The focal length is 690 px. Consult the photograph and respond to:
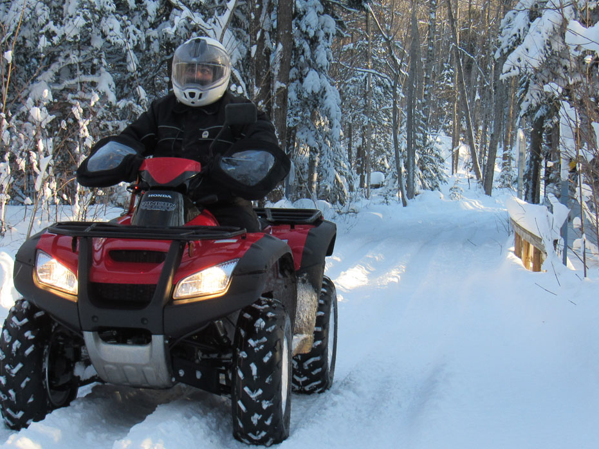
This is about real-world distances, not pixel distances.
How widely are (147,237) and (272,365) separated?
0.79 m

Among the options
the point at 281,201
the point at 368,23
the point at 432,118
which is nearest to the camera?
the point at 281,201

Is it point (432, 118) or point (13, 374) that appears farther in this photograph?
point (432, 118)

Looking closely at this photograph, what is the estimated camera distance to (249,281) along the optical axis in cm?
303

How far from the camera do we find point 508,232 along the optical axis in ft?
51.2

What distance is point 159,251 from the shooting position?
3.09 m

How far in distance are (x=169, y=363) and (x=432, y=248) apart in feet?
32.0

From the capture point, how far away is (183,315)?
9.63 ft

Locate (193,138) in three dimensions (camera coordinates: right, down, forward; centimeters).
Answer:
(-62, -50, 404)

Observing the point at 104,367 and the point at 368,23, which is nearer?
the point at 104,367

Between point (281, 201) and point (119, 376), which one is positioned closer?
point (119, 376)

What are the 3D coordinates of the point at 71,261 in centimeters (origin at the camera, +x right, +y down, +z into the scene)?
(-103, 17, 308)

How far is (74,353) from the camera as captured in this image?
334 cm

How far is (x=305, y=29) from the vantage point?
51.5 ft

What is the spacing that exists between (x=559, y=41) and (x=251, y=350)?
12.1 m

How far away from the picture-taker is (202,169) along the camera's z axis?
140 inches

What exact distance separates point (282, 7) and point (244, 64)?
1923 mm

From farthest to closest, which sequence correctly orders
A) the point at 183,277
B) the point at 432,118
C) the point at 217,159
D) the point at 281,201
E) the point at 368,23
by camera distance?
the point at 432,118, the point at 368,23, the point at 281,201, the point at 217,159, the point at 183,277

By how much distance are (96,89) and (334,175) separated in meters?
6.67

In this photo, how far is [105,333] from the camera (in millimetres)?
3166

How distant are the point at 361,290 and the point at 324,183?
10585 millimetres

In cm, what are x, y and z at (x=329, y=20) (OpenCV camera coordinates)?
(68, -465, 1595)

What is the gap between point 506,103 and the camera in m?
43.6
